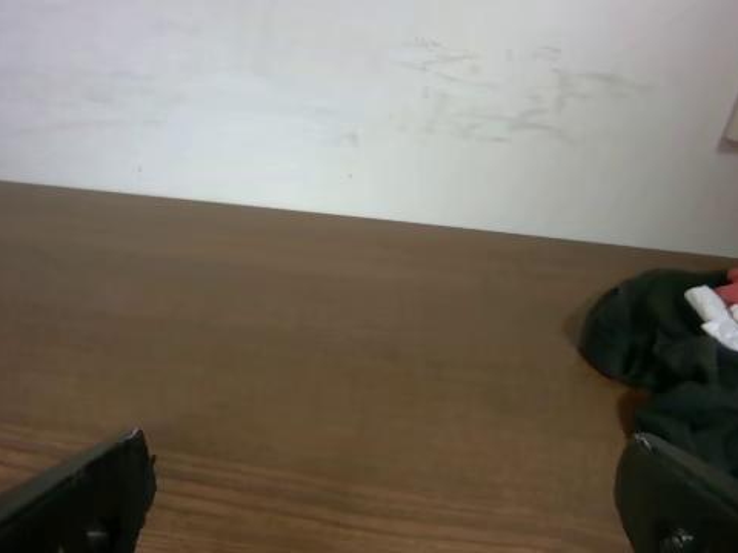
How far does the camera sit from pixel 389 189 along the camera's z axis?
0.621 metres

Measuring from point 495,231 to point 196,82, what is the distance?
0.403 meters

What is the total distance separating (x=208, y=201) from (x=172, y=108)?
0.393ft

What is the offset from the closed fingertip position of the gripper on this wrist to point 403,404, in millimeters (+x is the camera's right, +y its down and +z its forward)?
(22, 56, 256)

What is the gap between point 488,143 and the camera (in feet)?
1.903

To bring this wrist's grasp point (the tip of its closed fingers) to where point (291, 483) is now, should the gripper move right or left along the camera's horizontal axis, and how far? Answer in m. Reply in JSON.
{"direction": "left", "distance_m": 0.047}

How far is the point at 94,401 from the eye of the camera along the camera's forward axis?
1.107ft

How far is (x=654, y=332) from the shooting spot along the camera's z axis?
387 mm

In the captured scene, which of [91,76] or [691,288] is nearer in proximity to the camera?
[691,288]

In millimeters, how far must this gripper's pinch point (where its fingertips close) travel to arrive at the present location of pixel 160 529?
220

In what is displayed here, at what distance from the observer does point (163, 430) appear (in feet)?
1.042

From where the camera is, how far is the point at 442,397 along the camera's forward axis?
14.18 inches

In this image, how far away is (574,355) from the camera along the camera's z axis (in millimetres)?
413

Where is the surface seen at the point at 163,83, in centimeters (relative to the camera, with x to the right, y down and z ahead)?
(-23.9, -22.6, 58.7)

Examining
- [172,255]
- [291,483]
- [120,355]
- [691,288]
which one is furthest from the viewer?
[172,255]

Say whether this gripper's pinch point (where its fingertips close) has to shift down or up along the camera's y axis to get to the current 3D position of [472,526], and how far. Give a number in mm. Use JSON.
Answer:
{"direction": "down", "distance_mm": 102}

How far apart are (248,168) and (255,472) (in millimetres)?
425

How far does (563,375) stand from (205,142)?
1.593ft

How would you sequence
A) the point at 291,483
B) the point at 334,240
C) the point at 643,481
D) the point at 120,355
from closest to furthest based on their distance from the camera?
the point at 643,481 < the point at 291,483 < the point at 120,355 < the point at 334,240

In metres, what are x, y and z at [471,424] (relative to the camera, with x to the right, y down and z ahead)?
(0.070, 0.101, 0.337)

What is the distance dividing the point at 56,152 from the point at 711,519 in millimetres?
752

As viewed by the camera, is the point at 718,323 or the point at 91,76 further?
the point at 91,76

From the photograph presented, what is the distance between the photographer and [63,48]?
579 millimetres

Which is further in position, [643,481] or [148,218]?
[148,218]

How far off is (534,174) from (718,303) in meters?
0.251

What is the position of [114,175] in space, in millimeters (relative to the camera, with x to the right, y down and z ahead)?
(-327, -130, 650)

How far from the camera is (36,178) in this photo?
2.175 feet
